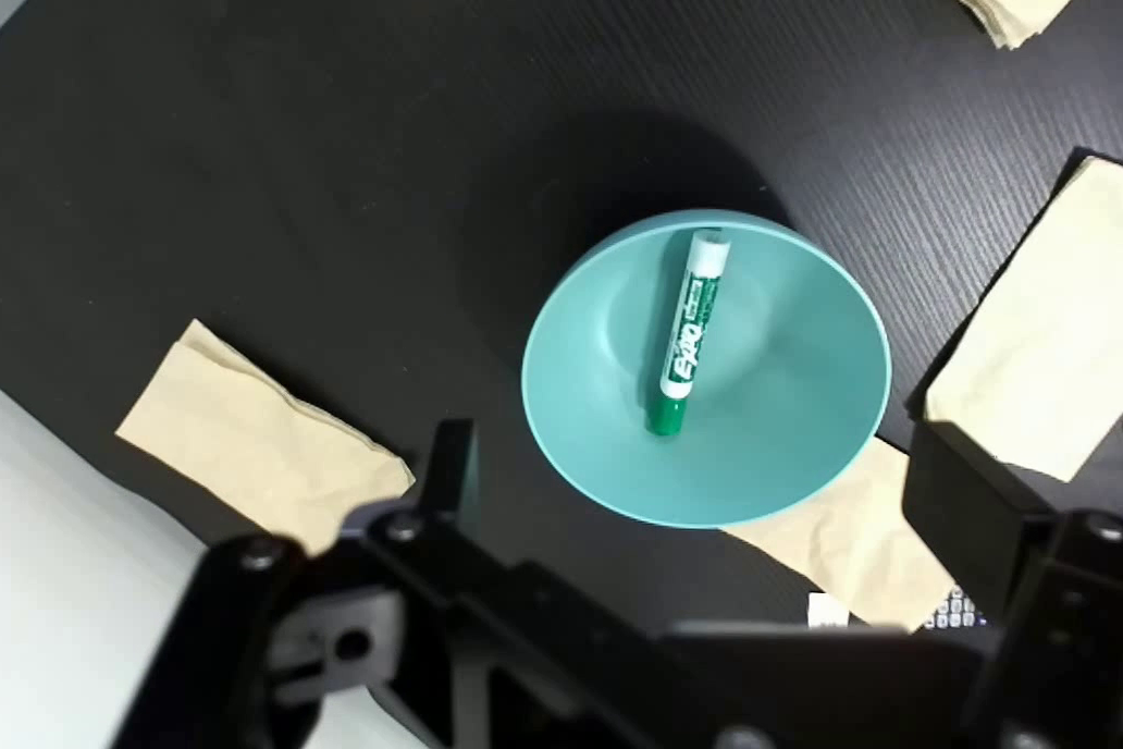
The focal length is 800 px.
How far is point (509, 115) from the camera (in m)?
0.386
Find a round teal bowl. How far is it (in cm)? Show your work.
Pixel: (794, 422)
Edge pixels: (566, 273), (841, 474)
Size in the image = √((841 - 566)² + (474 - 273)²) = 341 px
True size ≈ 17.3 cm
Depth = focal length · true size / size in the image = 800 · 17.3 / 341 = 40.6 cm
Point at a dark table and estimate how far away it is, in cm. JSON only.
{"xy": [326, 160], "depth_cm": 40.3}
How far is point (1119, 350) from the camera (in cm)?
43.1
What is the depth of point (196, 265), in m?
0.440
